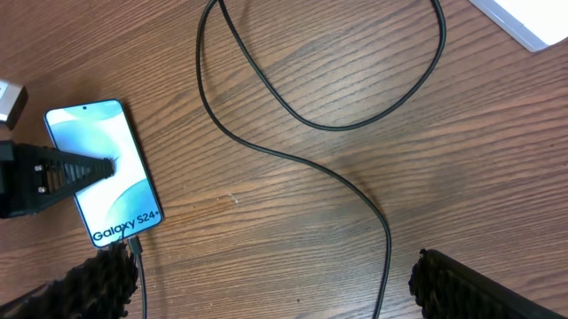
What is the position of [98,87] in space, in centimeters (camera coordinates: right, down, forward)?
(-23.0, -9.0, 36.1)

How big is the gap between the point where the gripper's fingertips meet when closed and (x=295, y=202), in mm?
222

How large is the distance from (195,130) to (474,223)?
0.308 metres

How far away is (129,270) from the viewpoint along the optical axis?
0.297ft

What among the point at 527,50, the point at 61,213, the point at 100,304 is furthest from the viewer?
the point at 61,213

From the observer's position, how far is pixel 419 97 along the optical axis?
0.279 metres

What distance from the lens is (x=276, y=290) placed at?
12.95 inches

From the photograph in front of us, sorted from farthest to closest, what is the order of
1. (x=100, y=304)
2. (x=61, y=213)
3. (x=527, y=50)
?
(x=61, y=213) > (x=527, y=50) > (x=100, y=304)

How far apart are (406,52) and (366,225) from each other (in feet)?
0.583

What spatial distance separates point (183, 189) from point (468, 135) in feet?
1.017

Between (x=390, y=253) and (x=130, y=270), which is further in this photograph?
(x=390, y=253)

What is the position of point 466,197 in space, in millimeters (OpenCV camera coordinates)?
(180, 38, 277)

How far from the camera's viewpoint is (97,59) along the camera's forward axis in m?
0.358

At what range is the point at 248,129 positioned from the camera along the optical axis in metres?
0.321

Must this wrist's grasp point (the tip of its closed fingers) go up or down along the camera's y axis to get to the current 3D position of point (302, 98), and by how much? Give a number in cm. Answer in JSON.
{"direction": "up", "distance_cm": 9.8}

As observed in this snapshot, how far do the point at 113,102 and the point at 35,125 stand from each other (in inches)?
5.61

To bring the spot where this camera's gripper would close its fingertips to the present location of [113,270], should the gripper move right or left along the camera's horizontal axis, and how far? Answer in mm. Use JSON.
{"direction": "left", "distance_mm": 48}

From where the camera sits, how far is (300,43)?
0.987ft

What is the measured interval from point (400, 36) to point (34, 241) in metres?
0.538

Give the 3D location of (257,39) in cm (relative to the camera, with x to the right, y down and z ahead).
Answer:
(-2.5, -12.9, 31.0)

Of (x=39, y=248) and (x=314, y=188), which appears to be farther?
(x=39, y=248)

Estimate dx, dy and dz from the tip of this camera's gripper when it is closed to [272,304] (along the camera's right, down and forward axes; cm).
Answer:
(-1.0, 13.4, 23.7)

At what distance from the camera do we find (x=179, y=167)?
0.343 m

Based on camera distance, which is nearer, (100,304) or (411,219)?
(100,304)

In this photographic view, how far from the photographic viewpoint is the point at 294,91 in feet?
1.004

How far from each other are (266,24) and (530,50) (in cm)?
24.8

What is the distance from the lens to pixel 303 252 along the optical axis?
1.044ft
